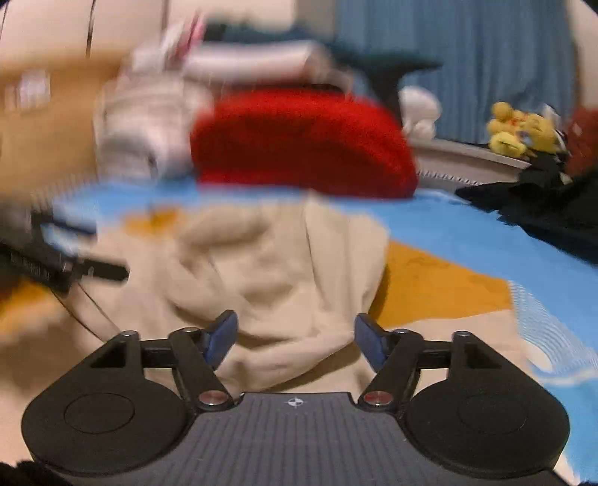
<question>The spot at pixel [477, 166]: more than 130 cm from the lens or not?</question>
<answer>no</answer>
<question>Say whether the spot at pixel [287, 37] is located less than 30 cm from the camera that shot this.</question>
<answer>no</answer>
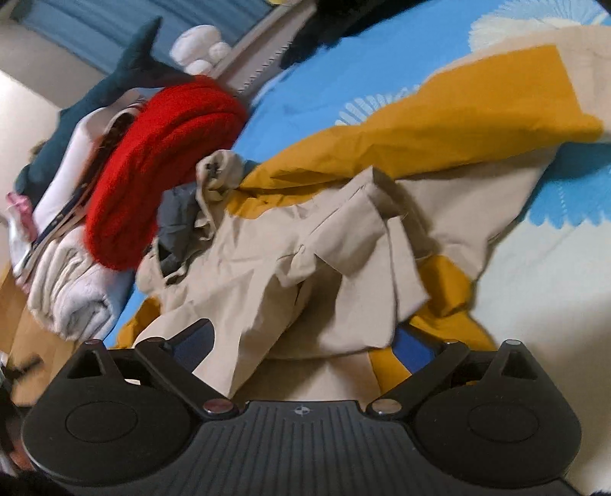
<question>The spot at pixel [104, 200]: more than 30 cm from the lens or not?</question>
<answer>yes</answer>
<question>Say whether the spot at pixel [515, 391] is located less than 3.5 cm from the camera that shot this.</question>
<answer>no</answer>
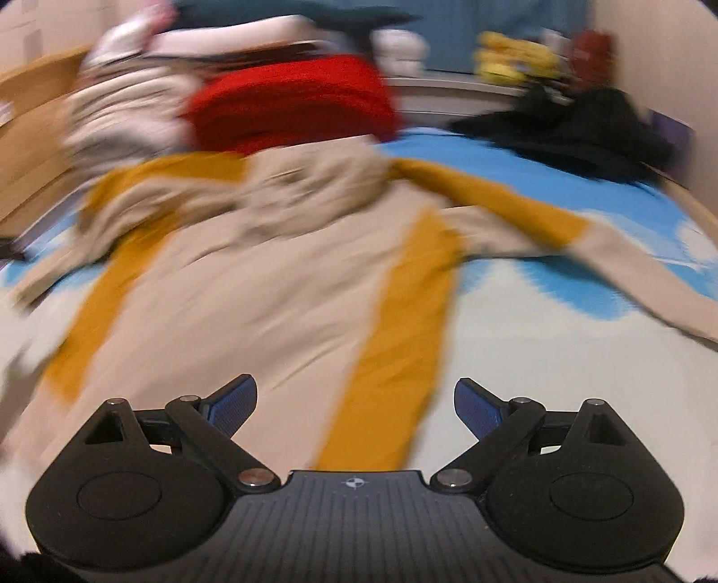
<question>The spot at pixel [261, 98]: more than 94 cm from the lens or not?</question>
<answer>no</answer>
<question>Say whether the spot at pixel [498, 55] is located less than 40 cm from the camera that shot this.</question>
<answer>no</answer>
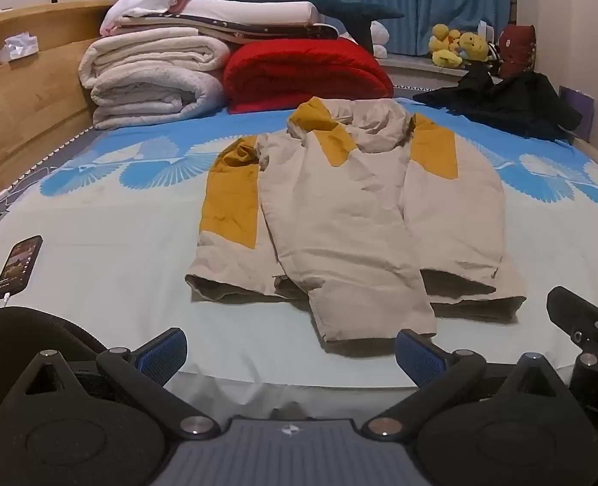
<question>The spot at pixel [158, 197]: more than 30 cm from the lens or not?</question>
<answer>yes</answer>
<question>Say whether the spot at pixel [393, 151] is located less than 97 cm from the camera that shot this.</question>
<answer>yes</answer>
